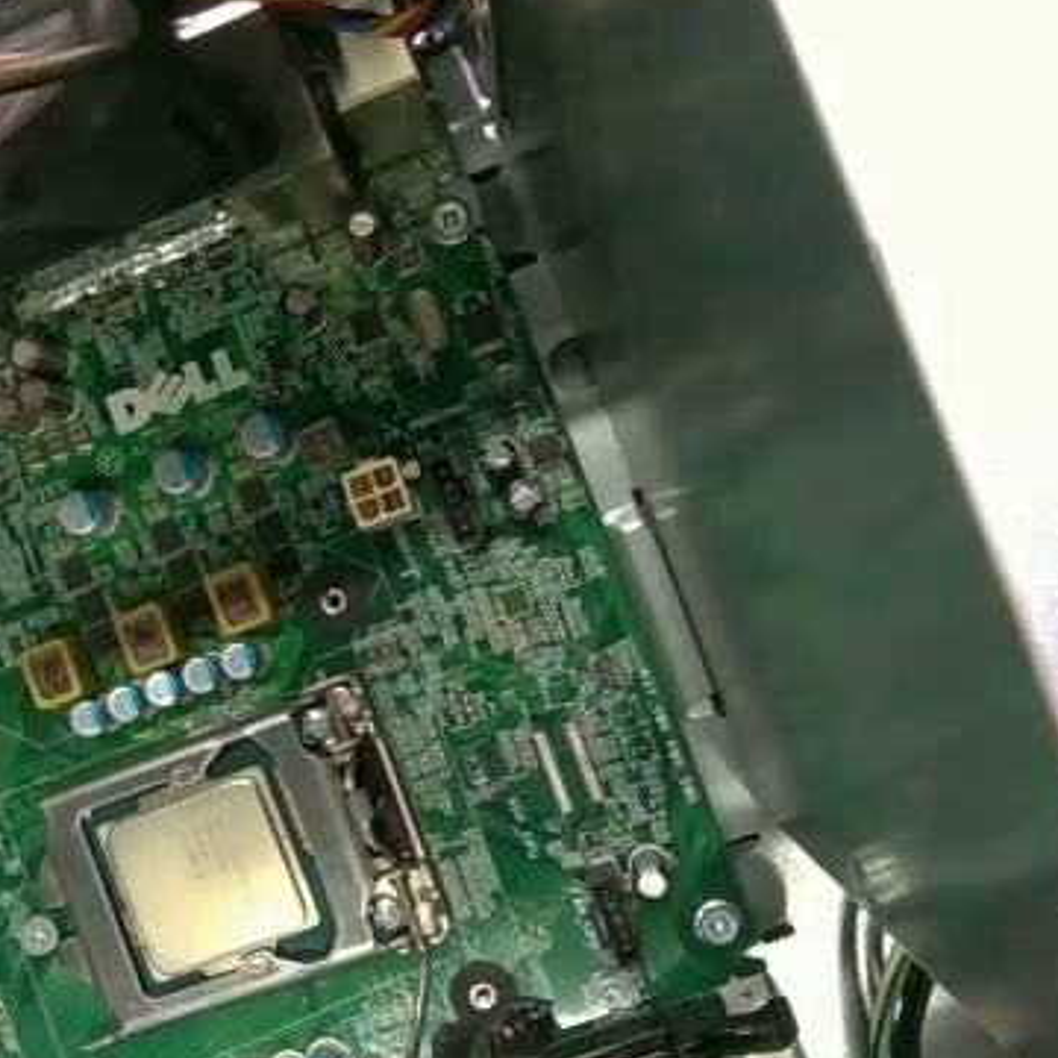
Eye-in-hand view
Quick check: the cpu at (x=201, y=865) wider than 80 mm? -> no
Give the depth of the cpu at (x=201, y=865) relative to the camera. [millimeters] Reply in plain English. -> Relative to the camera, the cpu at (x=201, y=865) sits at a depth of 206 mm.
